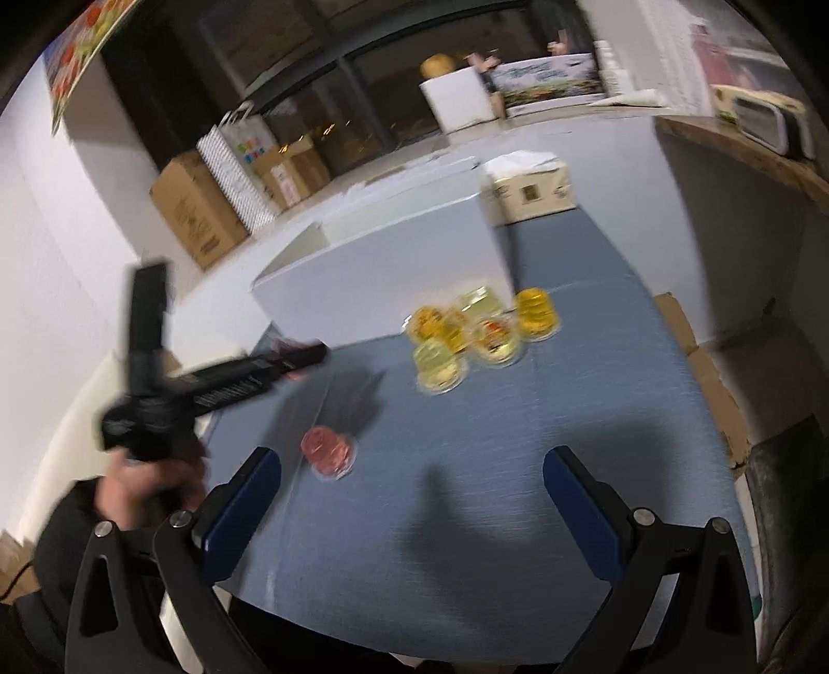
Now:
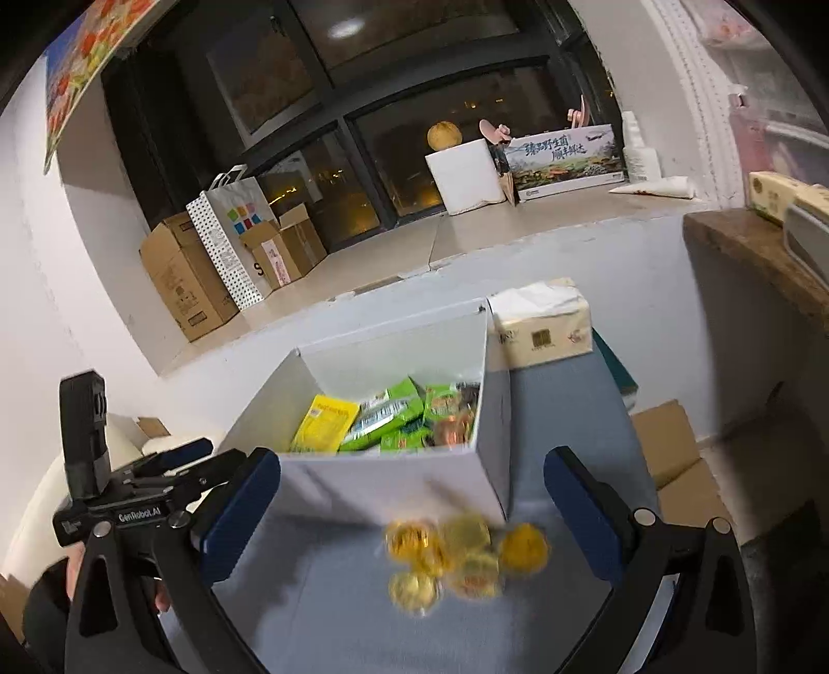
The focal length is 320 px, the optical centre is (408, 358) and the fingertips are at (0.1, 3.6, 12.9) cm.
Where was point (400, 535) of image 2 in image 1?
[420, 317]
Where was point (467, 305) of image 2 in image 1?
[464, 162]
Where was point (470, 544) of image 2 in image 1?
[486, 311]
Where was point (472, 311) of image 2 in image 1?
[469, 167]
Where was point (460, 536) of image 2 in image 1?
[475, 303]
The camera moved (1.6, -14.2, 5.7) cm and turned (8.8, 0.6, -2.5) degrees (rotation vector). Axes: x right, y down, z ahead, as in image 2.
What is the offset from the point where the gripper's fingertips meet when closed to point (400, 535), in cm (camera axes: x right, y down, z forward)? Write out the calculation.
In image 1: (420, 317)
Lens distortion: too large to triangulate
Depth ≈ 24.1 cm
Right of the camera ≈ -0.7 cm
Down from the camera ≈ 14.9 cm
From the fingertips = (right, down, depth) - fingertips = (-0.7, 14.9, 24.1) - (0.1, 3.6, 12.9) = (-0.8, 11.3, 11.2) cm
If I closed now, would that point be between the fingertips? no
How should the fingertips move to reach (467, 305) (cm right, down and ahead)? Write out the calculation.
In image 1: (464, 162)
Lens distortion: too large to triangulate
Depth ≈ 34.6 cm
Right of the camera ≈ 6.5 cm
Down from the camera ≈ -5.9 cm
From the fingertips = (right, down, depth) - fingertips = (6.5, -5.9, 34.6) - (0.1, 3.6, 12.9) = (6.4, -9.5, 21.7) cm
If I closed now, would that point be between the fingertips? no
